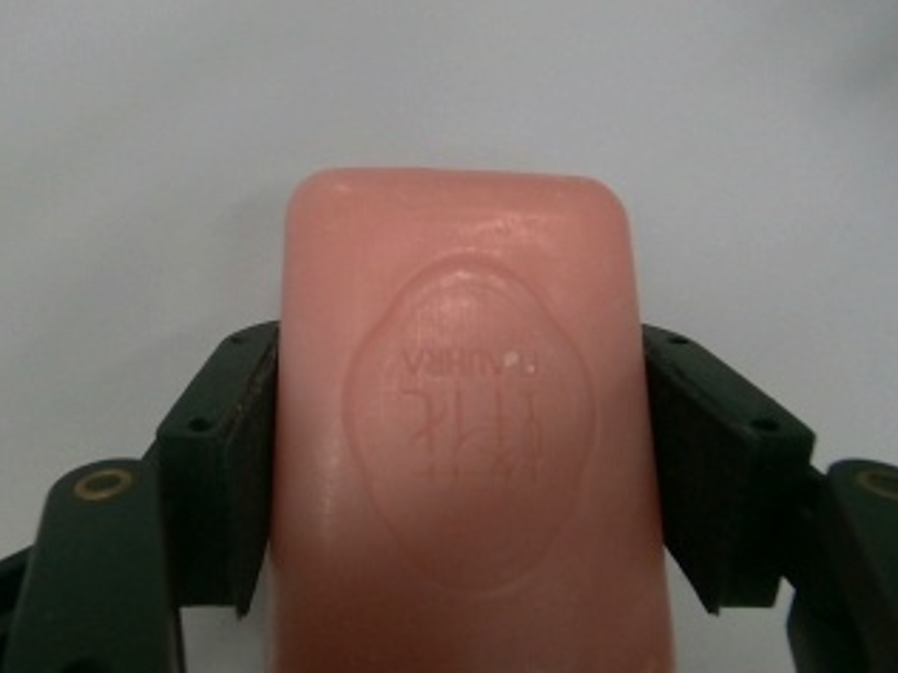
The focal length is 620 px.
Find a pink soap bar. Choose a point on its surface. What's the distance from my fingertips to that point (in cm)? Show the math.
Where the fingertips would meet: pixel (439, 373), depth ≈ 11.4 cm
Pink soap bar: pixel (467, 540), depth ≈ 7.6 cm
Ahead = object depth - fingertip depth = 7.6 - 11.4 = -3.8 cm
Right of the fingertips ≈ 0.0 cm
Down from the fingertips ≈ 1.8 cm
Straight-line distance = √(ahead² + right² + down²) = √((-3.8)² + 0.0² + 1.8²) = 4.2 cm
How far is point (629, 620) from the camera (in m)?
0.076
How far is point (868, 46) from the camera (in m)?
0.134
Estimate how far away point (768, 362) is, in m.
0.115
